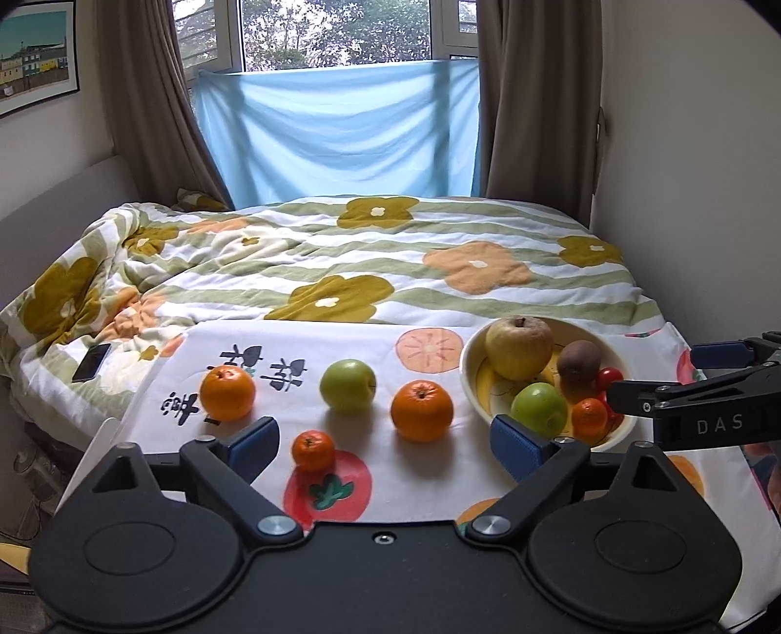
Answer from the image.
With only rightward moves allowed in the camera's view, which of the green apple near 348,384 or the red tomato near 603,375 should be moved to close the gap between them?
The green apple.
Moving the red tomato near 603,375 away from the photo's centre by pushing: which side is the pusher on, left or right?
Left.
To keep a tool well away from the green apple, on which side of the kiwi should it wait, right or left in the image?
Right.
